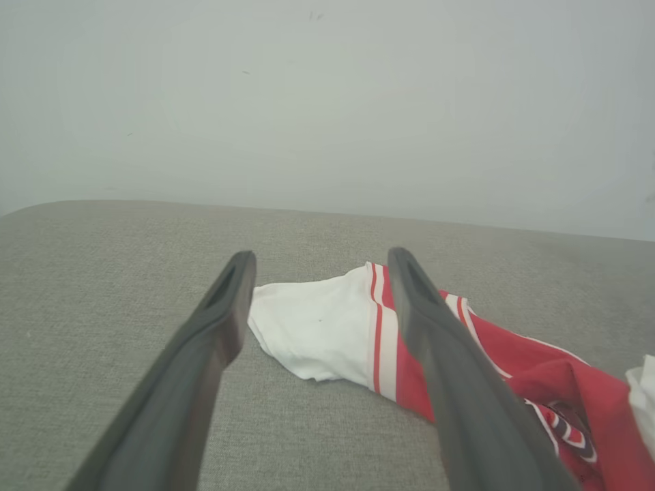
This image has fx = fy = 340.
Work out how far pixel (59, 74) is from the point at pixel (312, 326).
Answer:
24.8 inches
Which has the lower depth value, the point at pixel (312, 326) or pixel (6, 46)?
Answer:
the point at pixel (312, 326)
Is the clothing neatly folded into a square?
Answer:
No, it is lying loose and crumpled.
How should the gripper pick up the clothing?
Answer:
Pinch a raised fold of the fabric gently and lift slowly so it doesn't snag.
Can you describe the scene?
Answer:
A crumpled red and white garment lies on a grey, fabric-like surface. Two dark gripper fingers reach in from the bottom of the view. A plain pale wall or panel fills the background.
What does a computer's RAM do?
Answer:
Temporarily stores data in use
